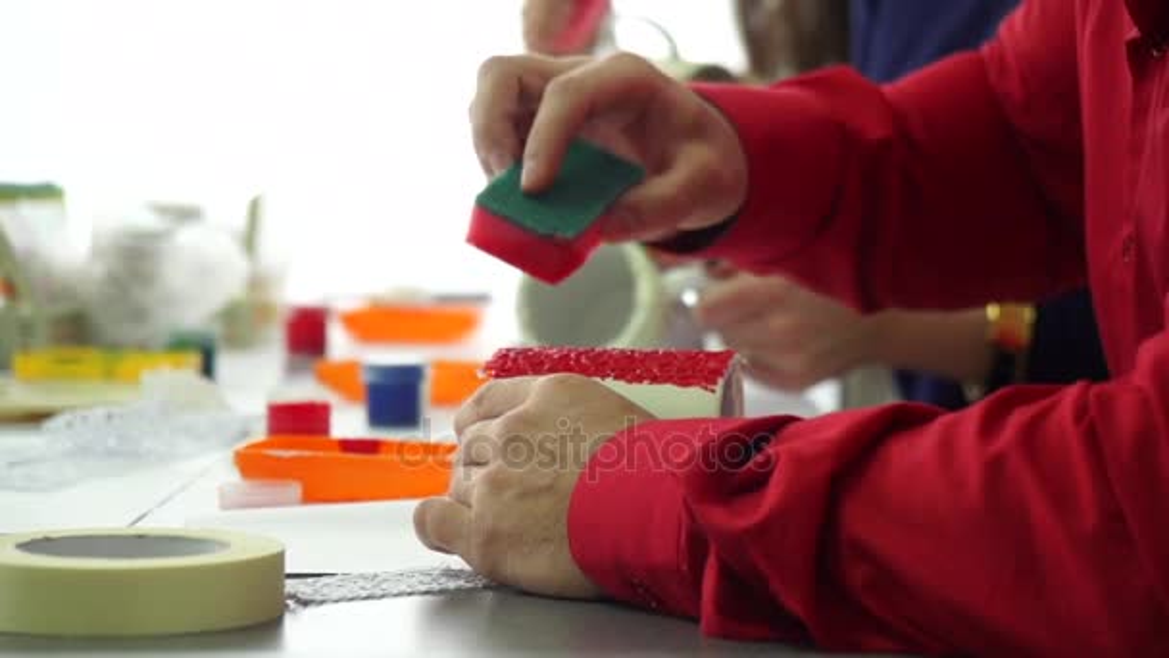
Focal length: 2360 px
<question>Depth of the green and red sponge at (552, 212) from the viewer in metres? Format: JSON</question>
<answer>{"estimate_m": 1.27}</answer>
<question>Depth of the point at (831, 218) from the viewer in metres? Format: JSON</question>
<answer>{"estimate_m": 1.62}</answer>
<question>Depth of the point at (81, 368) from the viewer in metres? Format: JSON</question>
<answer>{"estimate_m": 1.89}</answer>
<question>Depth of the point at (1012, 460) from the viewer in metres? Format: JSON</question>
<answer>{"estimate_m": 1.02}</answer>
<question>Depth of the point at (1110, 66) from the viewer in metres? Format: JSON</question>
<answer>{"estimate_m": 1.31}</answer>
